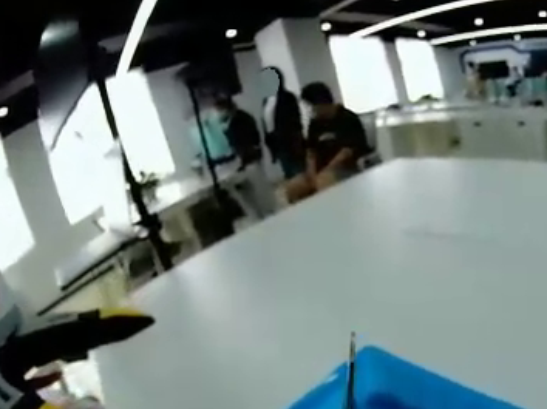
- I'd like the distance from the camera to the point at (298, 40).
- 12.4ft
- Guess how far the point at (431, 79) is from the lens.
- 18.2ft
- I'm trying to figure out how much farther back the point at (458, 125) is than the point at (118, 354). Any idea?
- 6.5ft
- Say the depth of the point at (319, 10).
- 12.9ft
- In this image, is the point at (227, 304) over 3ft away from the camera?
- No
- Give me the range from the camera to the point at (317, 76).
- 13.0ft
